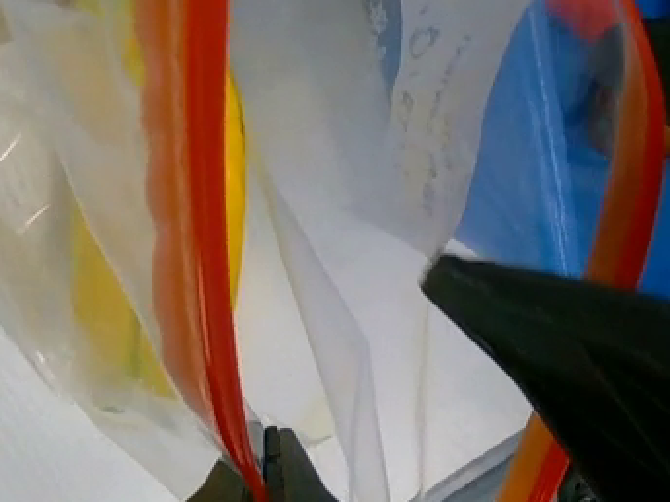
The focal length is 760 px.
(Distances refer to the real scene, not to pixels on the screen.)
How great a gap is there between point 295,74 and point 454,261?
0.219 metres

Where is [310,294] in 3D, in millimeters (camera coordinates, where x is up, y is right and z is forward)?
(-23, -13, 387)

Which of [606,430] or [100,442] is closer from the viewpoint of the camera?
[606,430]

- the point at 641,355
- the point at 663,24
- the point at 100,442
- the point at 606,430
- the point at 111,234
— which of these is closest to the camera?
the point at 641,355

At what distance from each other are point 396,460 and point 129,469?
0.560 ft

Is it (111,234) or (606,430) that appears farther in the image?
(111,234)

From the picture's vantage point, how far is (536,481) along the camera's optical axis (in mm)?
166

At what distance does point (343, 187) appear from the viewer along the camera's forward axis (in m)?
0.384

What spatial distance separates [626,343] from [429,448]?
0.355 meters

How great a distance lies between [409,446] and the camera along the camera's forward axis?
45.8 cm

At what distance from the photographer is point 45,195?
29.7 centimetres

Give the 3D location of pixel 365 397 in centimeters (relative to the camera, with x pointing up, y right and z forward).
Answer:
(-8.4, 1.7, 42.8)

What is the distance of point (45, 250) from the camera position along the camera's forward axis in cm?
30.2

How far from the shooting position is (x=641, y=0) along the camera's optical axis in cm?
45.2

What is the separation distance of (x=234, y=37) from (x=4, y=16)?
0.096 metres

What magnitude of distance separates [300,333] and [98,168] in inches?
5.71

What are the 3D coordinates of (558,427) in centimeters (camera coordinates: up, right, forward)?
(-3.7, 4.6, 15.8)

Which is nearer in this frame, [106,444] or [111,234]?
[111,234]

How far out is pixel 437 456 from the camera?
47.2 centimetres

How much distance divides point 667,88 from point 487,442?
1.129 feet

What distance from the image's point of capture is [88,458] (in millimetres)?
342

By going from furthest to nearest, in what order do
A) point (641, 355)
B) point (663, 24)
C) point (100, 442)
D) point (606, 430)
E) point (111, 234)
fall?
point (100, 442) → point (111, 234) → point (663, 24) → point (606, 430) → point (641, 355)

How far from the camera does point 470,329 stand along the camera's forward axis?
15.8 centimetres
